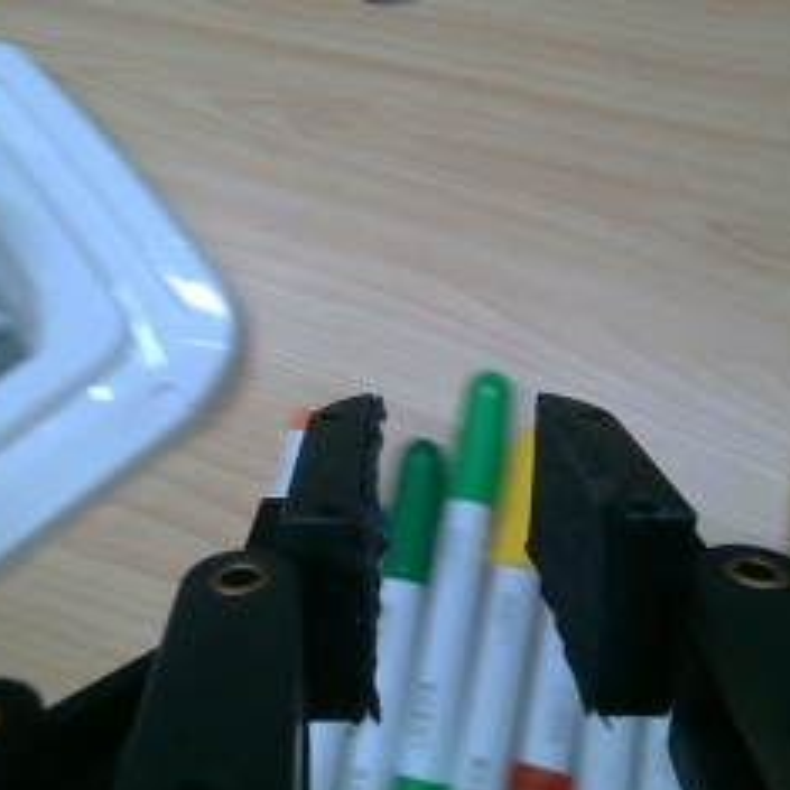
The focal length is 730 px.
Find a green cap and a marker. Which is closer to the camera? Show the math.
Green cap: pixel (418, 482), depth ≈ 23.5 cm
Marker: pixel (438, 674), depth ≈ 21.1 cm
Comparison: 21.1 < 23.5
Answer: marker
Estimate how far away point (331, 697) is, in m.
0.078
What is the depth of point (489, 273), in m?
0.278
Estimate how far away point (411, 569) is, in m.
0.224
